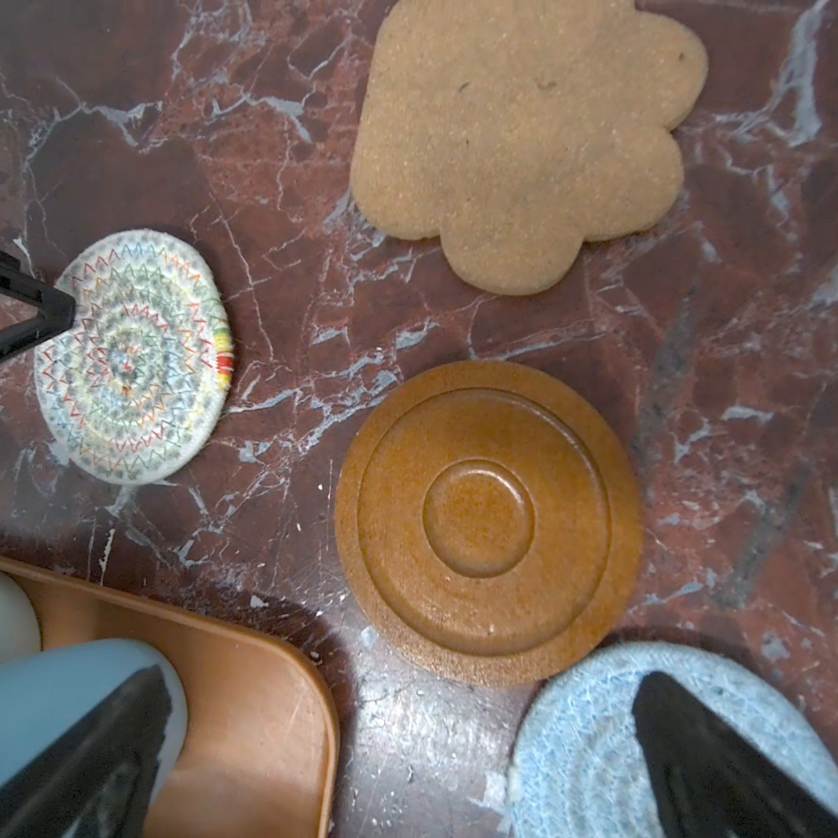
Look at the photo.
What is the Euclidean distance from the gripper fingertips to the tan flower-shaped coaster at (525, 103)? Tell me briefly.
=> roughly 186 millimeters
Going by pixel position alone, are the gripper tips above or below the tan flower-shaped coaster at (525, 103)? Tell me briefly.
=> The gripper tips appear below the tan flower-shaped coaster at (525, 103) in the photo.
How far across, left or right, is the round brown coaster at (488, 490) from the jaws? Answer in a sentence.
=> I'd say 37 millimeters to the right.
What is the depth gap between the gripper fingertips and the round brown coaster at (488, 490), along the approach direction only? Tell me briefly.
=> Around 83 millimeters forward.
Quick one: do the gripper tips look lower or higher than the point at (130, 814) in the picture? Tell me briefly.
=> In the picture, the gripper tips appear higher than the point at (130, 814).
